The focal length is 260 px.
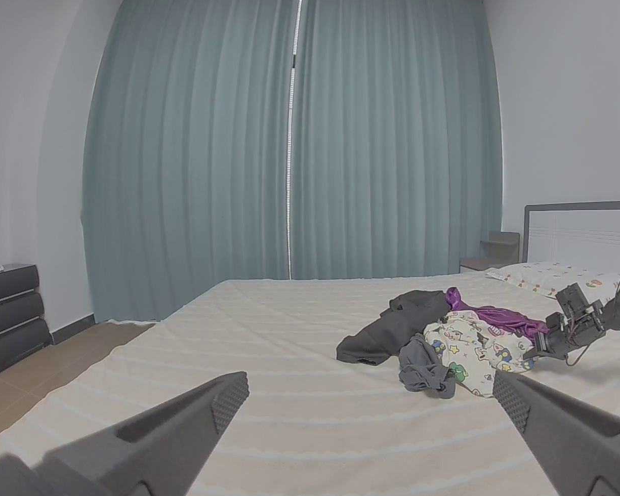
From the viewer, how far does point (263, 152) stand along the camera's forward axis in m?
1.718

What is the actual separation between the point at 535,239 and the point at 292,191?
1.659m

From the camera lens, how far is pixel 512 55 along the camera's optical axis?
1.317 metres

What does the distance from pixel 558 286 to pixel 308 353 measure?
1049mm

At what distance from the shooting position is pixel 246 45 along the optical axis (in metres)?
1.644

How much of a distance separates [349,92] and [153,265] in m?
1.876

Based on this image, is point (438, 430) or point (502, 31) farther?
point (502, 31)

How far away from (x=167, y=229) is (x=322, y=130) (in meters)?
1.285

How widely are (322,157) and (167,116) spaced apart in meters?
1.188

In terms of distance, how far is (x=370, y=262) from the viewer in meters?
1.771

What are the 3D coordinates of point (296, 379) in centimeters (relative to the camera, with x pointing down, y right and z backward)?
(28.2, -3.7, -53.7)

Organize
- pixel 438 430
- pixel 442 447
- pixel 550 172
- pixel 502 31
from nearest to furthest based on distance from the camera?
pixel 442 447, pixel 438 430, pixel 550 172, pixel 502 31

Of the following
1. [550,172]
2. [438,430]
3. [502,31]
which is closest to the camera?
[438,430]

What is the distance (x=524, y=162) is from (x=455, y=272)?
0.985m

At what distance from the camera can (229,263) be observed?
180.6 cm

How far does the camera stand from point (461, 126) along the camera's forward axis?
5.402 ft

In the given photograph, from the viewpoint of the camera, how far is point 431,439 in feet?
1.048

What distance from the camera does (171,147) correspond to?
175.9 cm

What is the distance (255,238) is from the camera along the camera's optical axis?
177.6 cm

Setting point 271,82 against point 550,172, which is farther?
point 271,82

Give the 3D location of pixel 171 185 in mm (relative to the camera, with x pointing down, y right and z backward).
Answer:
(-432, -992, -1791)

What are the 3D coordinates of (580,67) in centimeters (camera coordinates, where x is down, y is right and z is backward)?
(-105.6, 144.5, -76.9)

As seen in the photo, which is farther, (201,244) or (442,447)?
(201,244)
